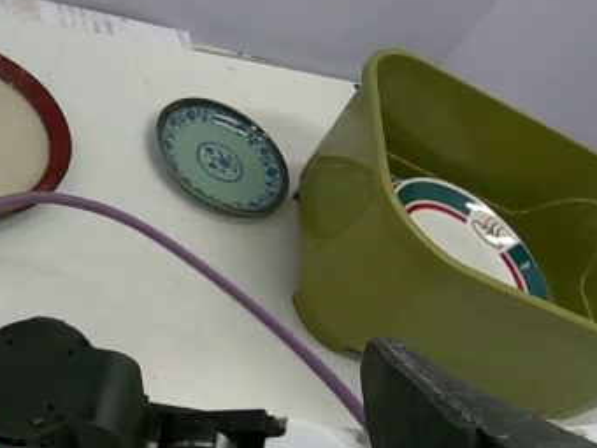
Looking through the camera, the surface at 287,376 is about 23.1in away.
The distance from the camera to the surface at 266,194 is 27.9in.
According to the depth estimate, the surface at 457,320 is 22.6in from the camera.
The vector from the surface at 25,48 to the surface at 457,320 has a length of 18.7in.
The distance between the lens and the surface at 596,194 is 32.1in.
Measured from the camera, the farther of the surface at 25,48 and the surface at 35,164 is the surface at 25,48.
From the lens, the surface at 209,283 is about 23.8in away.
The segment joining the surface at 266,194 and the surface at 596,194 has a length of 14.7in.
